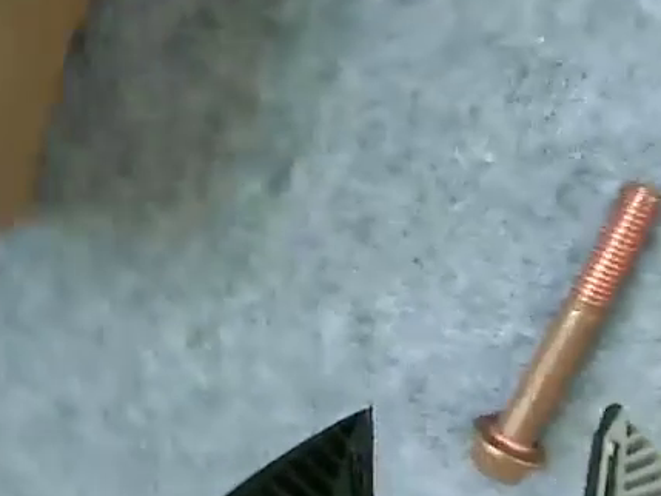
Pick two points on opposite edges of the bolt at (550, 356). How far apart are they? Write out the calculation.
True size ≈ 7.9 cm
Edges: (492, 477), (634, 183)
Size in the image = √((634 - 492)² + (477 - 183)²) = 326 px
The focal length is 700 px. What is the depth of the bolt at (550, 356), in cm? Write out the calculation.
Distance from the camera = focal length × true size / size in the image = 700 × 7.9 / 326 = 17.0 cm
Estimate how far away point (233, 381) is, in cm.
17.1
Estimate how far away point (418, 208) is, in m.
0.152
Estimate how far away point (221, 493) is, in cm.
18.5
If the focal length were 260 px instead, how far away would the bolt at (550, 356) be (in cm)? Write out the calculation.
Distance from the camera = focal length × true size / size in the image = 260 × 7.9 / 326 = 6.3 cm
